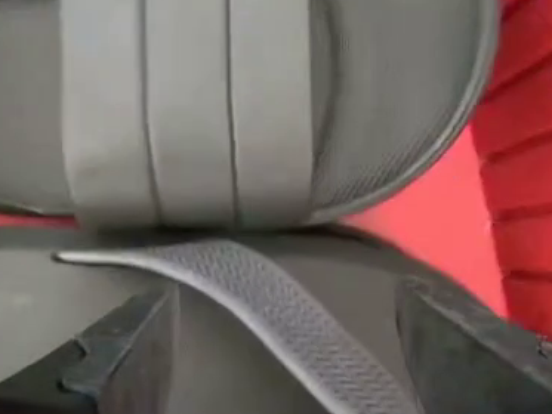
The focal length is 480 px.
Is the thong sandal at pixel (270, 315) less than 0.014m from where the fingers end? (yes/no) No
